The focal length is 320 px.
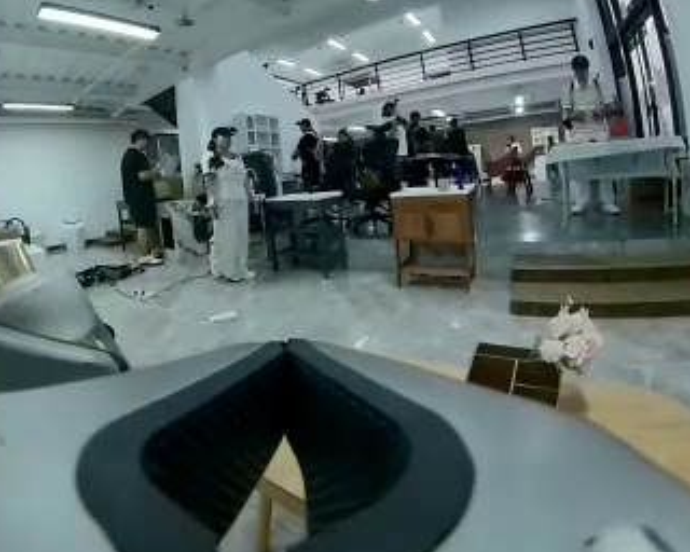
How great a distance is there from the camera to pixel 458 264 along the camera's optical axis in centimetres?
257.3

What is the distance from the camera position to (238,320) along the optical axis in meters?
2.219

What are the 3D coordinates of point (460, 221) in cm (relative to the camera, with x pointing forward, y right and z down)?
(220.1, 79.2, -34.8)

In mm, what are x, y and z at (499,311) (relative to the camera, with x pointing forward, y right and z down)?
(2041, 951, 246)

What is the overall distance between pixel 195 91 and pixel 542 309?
13.996ft

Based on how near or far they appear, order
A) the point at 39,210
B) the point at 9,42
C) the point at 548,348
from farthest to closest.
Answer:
the point at 39,210, the point at 9,42, the point at 548,348

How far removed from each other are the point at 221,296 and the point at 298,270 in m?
0.844

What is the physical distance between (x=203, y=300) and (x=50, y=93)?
4.200 m

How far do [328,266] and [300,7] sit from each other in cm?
251.2

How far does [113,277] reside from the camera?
119.55 inches

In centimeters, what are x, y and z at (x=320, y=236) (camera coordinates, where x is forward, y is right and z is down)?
(308.9, -23.0, -37.1)

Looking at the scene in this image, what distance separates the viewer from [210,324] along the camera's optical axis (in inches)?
84.36

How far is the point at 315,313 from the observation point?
2.270m

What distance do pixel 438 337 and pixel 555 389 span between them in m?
1.268

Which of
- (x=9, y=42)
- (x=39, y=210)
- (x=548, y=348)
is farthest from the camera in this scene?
(x=39, y=210)

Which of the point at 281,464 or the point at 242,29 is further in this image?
the point at 242,29

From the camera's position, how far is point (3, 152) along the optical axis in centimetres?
319.8

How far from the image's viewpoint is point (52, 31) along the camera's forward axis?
73.31 inches

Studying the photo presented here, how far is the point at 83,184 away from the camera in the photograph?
4.328 m

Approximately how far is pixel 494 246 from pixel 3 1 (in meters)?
4.607

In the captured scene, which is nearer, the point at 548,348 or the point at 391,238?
the point at 548,348

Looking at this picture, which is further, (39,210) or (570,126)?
(39,210)

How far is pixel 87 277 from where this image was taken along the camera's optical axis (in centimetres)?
286.0
